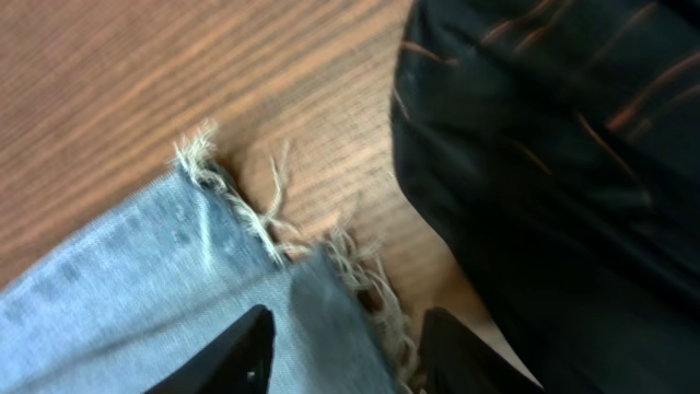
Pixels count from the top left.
Q1. How far must the arm move sideways so the gripper is aligned with the dark garment at 545,114?
(A) left by 5 centimeters
(B) right by 5 centimeters
A1. (B)

Q2. gripper has to go right for the denim at 129,297?
(A) No
(B) Yes
A2. (A)

Q3. Tell me the along-axis distance from the gripper's tips to the denim at 129,297. Measure in cm. Round it.
A3. 3 centimeters.

Q4. by how far is the dark garment at 545,114 above or below the gripper axis in the wrist cam image
(A) up by 5 centimeters
(B) down by 5 centimeters
A4. (A)

